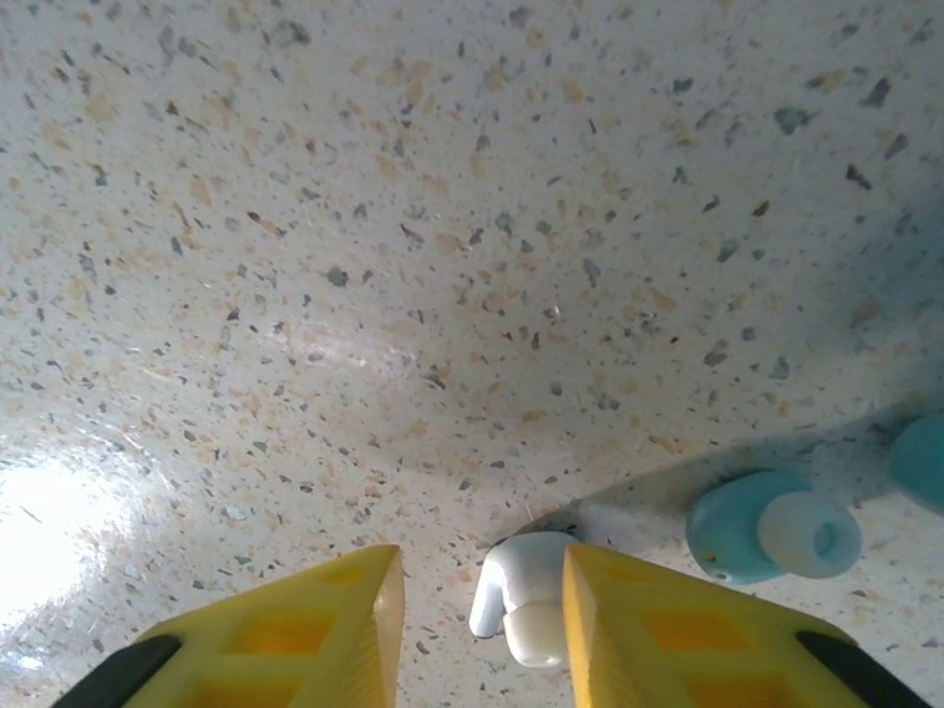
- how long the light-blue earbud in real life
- 2.4 centimetres
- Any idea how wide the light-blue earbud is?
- 1.6 centimetres
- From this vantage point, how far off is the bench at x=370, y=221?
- 9.3 centimetres
